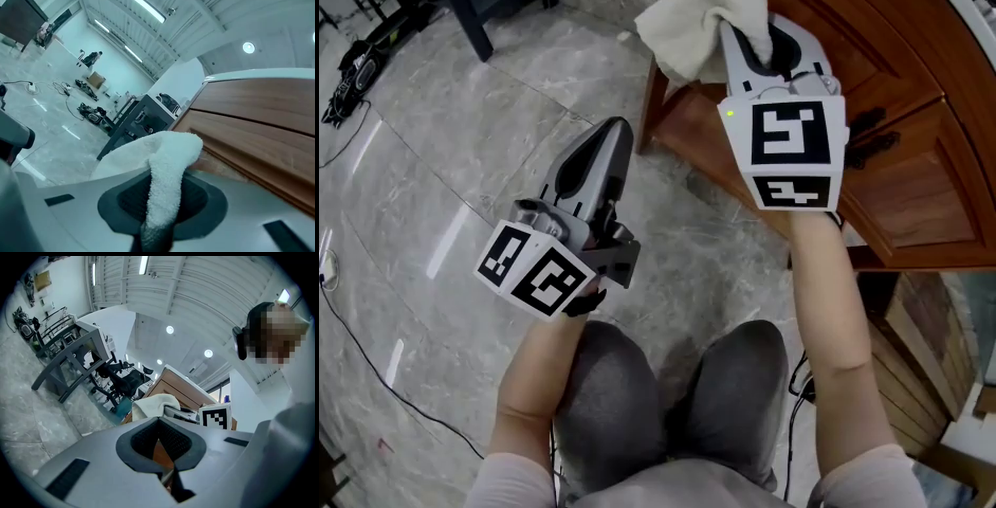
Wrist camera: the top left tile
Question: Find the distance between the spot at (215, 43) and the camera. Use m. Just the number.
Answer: 1.52

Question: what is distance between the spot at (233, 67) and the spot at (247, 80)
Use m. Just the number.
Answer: 7.07

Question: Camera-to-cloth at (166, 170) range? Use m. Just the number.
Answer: 0.07

